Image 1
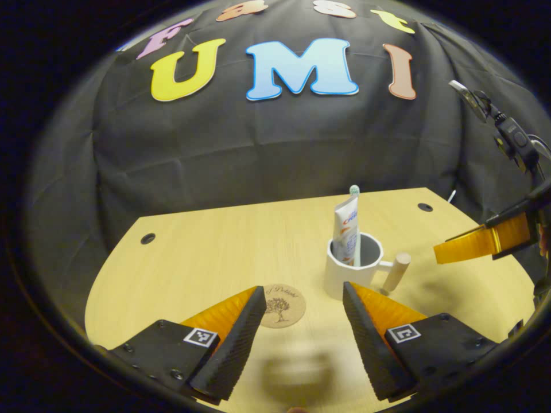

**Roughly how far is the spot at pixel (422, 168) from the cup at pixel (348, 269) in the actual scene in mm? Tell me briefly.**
752 millimeters

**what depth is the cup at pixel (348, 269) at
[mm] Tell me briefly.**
Looks like 210 millimeters.

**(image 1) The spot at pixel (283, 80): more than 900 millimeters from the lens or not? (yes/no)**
No

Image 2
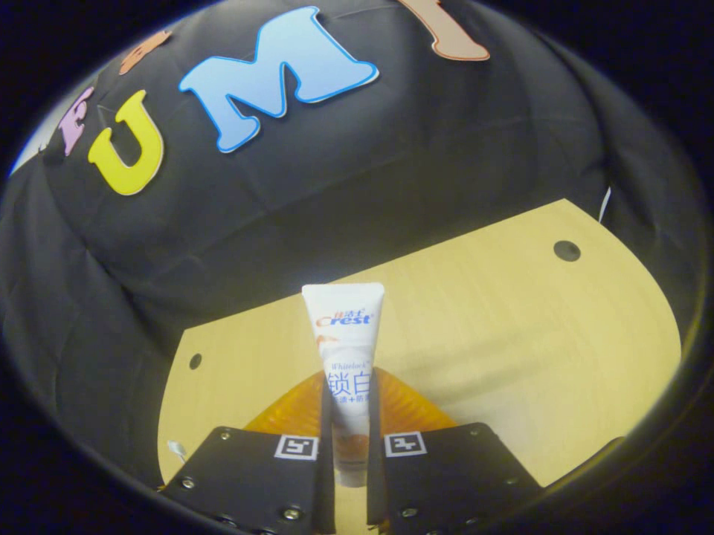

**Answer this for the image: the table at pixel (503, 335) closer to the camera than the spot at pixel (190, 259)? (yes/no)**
Yes

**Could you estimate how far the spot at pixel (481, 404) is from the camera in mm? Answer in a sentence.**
It's 213 millimeters away.

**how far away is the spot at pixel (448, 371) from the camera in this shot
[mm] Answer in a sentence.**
It's 268 millimeters away.

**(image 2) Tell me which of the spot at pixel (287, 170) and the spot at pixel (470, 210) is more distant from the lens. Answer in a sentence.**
The spot at pixel (470, 210) is further.

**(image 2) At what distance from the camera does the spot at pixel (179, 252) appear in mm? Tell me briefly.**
About 520 millimeters from the camera.

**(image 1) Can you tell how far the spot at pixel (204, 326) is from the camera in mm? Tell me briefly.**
Close to 79 millimeters.

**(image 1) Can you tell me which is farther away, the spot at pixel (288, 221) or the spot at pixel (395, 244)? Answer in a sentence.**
The spot at pixel (288, 221) is further away.

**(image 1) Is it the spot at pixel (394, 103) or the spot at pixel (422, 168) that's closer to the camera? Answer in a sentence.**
That's the spot at pixel (394, 103).

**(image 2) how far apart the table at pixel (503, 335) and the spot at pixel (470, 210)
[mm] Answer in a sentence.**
That's roughly 321 millimeters.

